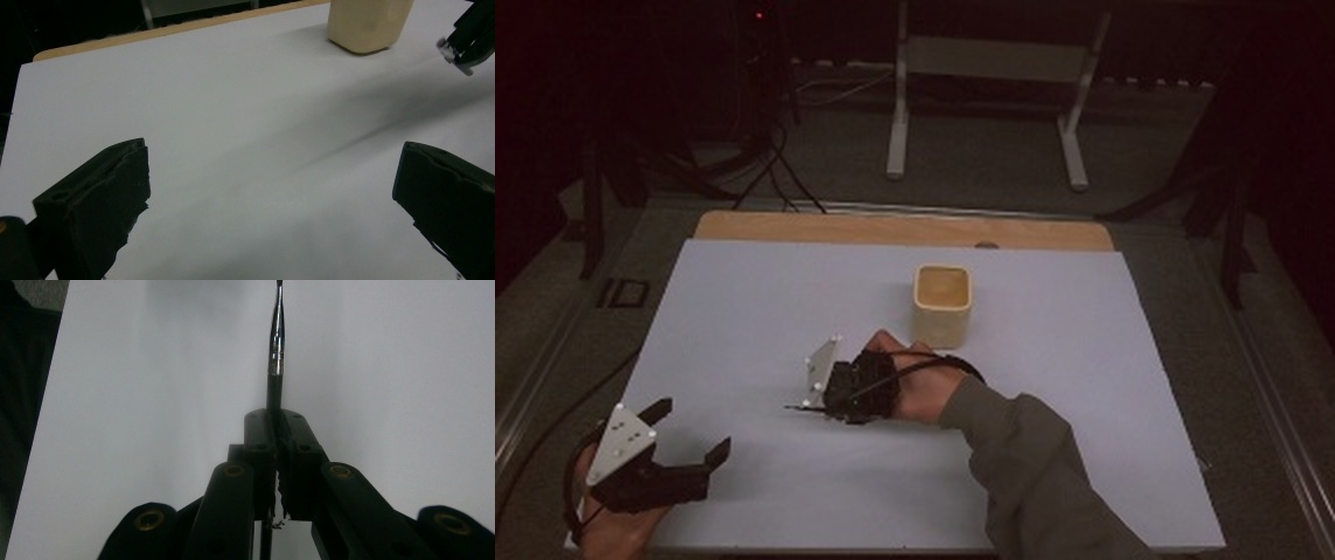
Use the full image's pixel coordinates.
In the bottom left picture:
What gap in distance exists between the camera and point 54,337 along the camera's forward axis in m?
0.246

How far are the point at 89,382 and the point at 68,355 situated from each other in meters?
0.024

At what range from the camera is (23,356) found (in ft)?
0.753

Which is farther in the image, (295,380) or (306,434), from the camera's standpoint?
(295,380)

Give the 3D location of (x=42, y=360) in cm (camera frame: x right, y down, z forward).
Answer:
(-19.0, -5.4, 23.4)

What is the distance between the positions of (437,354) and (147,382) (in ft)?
0.827

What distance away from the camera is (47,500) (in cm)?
16.3

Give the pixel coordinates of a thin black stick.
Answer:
(276, 344)

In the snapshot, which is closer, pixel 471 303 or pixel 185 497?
pixel 185 497

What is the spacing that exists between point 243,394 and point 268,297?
0.086 m

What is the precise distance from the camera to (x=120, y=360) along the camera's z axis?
18.2 centimetres

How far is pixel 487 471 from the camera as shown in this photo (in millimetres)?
222

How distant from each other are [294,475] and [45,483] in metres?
0.173

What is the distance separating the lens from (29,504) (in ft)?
0.527

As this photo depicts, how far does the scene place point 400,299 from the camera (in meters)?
0.231

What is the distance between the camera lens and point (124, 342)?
0.605ft

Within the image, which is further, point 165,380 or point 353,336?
point 353,336

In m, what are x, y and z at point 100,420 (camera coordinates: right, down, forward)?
(-0.101, 0.001, 0.175)
